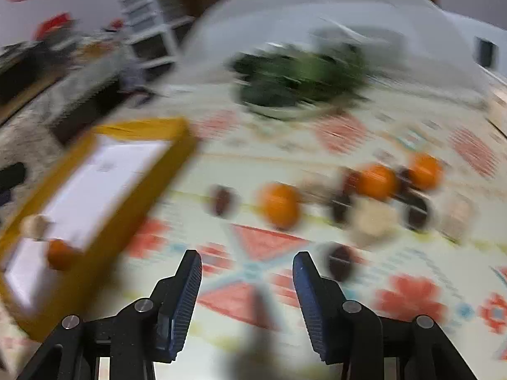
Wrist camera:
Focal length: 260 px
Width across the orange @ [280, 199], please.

31mm

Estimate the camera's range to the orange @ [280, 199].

195mm

